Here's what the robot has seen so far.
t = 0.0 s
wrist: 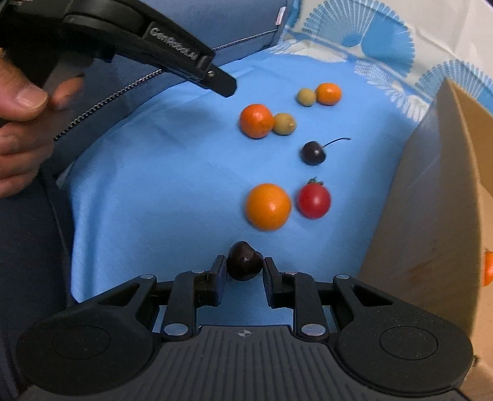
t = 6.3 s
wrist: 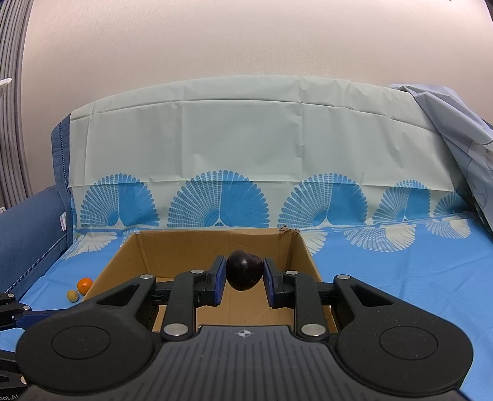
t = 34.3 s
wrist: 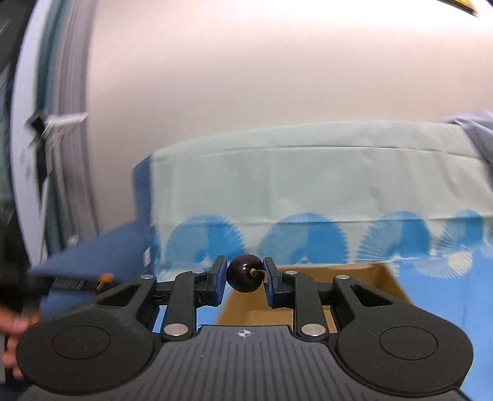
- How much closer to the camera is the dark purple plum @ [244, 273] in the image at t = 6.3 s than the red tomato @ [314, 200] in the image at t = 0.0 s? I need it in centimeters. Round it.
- 8cm
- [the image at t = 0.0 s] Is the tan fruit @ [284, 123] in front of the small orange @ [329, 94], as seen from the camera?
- yes
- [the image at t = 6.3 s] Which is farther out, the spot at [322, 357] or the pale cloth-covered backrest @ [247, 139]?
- the pale cloth-covered backrest @ [247, 139]
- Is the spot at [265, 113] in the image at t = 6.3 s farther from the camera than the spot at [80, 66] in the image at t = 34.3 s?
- no
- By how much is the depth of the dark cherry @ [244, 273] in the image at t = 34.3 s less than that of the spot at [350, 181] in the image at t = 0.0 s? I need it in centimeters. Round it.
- 12cm
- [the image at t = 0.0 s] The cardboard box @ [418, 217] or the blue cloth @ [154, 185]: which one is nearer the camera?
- the cardboard box
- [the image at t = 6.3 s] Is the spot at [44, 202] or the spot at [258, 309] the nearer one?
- the spot at [258, 309]
